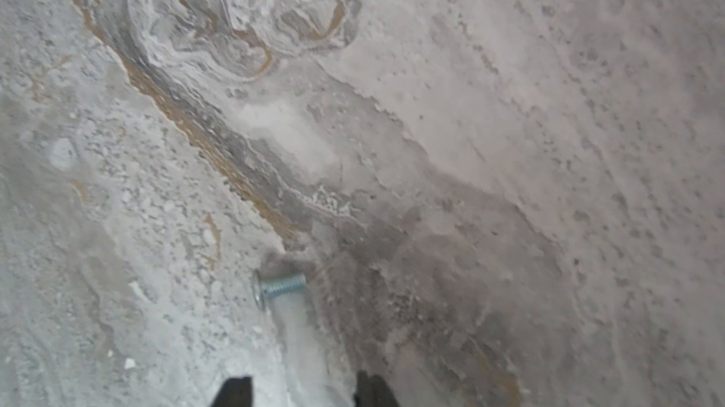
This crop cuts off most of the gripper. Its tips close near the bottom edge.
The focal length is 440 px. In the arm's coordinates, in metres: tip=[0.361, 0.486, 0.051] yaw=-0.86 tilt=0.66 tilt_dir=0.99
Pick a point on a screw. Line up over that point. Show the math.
Screw: pixel (269, 287)
Going straight down, the gripper lands at: (333, 356)
Offset right in the picture ≈ -0.020 m
Offset up in the picture ≈ 0.017 m
Picture right, in the arm's axes = (cos(yaw), sin(yaw)) = (cos(-0.86), sin(-0.86)) = (0.652, -0.758)
Picture up, in the arm's axes = (-sin(yaw), cos(yaw)) = (0.758, 0.652)
Move = offset right × picture right + offset up × picture up = -0.020 × (0.652, -0.758) + 0.017 × (0.758, 0.652) = (0.000, 0.026) m
Goal = tip + move = (0.361, 0.486) + (0.000, 0.026) = (0.361, 0.512) m
Length of the move = √(0.000² + 0.026²) = 0.026 m
Already lined up (within 0.02 m)? 0.026 ≥ 0.02, so no
